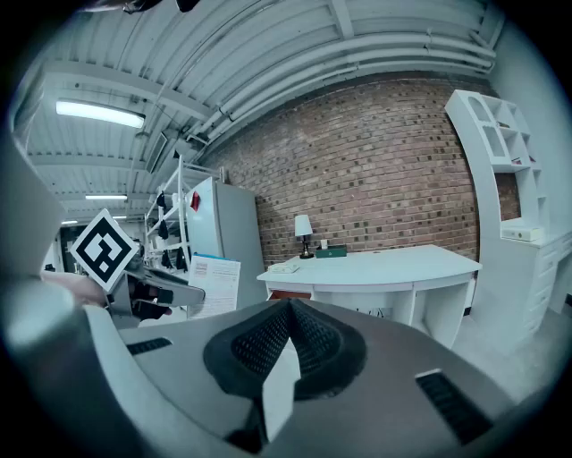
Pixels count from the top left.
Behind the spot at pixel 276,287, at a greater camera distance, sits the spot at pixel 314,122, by 0.40 meters.
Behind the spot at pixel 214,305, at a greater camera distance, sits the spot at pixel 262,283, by 1.25 meters.
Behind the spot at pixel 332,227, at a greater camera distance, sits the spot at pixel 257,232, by 0.28 meters.
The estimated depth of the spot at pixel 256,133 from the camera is 1.58 meters.
